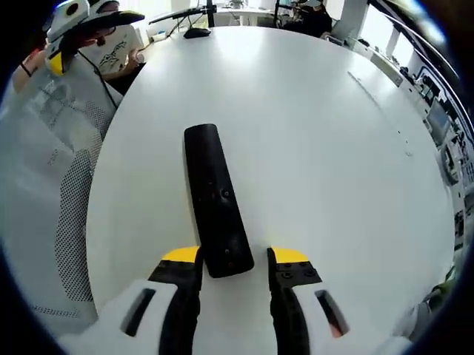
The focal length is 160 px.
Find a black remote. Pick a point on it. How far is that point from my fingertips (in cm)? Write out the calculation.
Where the fingertips would meet: pixel (248, 241), depth ~ 12.8 cm
Black remote: pixel (224, 243), depth ~ 11.7 cm
Ahead = object depth - fingertip depth = 11.7 - 12.8 = -1.1 cm
Right of the fingertips ~ -2.0 cm
Down from the fingertips ~ -0.2 cm
Straight-line distance = sqrt(ahead**2 + right**2 + down**2) = sqrt((-1.1)**2 + (-2.0)**2 + (-0.2)**2) = 2.3 cm
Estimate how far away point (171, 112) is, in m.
0.194
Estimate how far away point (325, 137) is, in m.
0.175
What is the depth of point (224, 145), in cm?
16.9
